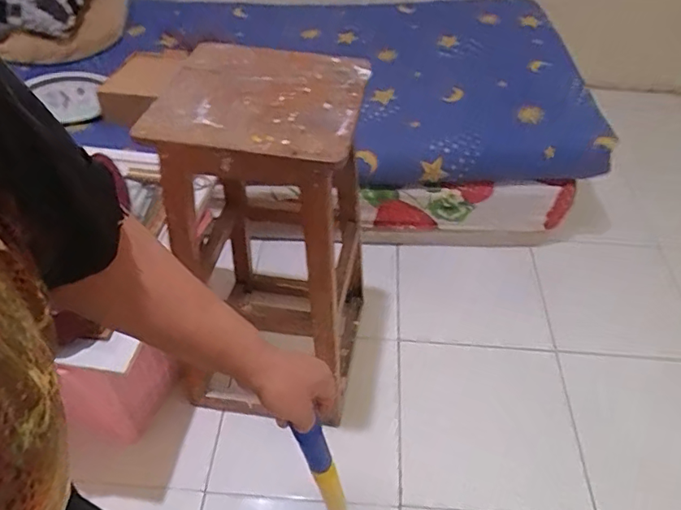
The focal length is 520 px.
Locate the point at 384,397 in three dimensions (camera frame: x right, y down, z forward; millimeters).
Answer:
(113, 364, 1321)

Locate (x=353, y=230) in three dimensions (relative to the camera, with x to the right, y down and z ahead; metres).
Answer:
(0.027, -0.050, 1.041)

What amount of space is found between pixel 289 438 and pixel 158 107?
718 mm

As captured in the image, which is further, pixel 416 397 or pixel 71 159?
pixel 416 397

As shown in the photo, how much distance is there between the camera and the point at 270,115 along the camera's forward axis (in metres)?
0.72

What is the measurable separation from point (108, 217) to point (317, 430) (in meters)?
0.37

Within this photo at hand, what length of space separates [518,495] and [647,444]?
1.031 feet

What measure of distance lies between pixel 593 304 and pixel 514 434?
49.5cm

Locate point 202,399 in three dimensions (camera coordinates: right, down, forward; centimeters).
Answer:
(-30.4, 32.0, 114.3)

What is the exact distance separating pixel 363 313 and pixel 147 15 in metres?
1.12

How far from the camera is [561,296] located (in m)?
1.47

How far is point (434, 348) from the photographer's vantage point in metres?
1.26

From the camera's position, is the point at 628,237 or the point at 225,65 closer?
the point at 225,65

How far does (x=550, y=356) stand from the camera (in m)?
1.23

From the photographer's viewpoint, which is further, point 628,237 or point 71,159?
point 628,237

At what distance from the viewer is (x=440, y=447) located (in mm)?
1293

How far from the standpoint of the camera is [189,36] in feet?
4.90

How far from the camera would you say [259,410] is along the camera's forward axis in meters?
1.13

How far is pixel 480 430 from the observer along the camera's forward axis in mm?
1264

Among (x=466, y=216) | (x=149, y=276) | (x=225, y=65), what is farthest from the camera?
(x=466, y=216)

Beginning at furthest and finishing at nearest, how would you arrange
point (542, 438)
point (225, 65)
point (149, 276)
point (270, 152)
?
point (542, 438) → point (225, 65) → point (270, 152) → point (149, 276)

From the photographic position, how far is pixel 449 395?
1.28 m

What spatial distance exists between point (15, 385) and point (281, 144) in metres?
0.49
